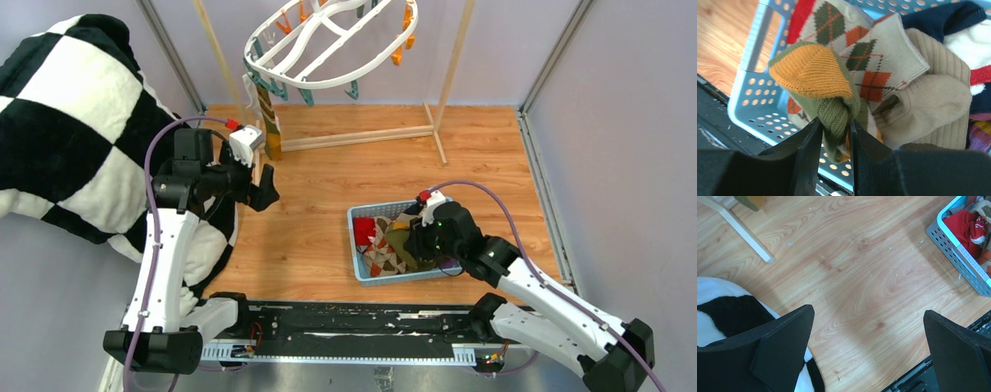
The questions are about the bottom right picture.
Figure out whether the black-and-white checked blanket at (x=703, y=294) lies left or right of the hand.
From what I can see, left.
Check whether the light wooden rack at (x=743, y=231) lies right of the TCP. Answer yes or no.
no
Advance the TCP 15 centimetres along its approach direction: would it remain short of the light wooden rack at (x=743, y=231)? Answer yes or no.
yes
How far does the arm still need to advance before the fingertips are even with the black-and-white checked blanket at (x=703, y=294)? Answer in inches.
2.7 inches or so.
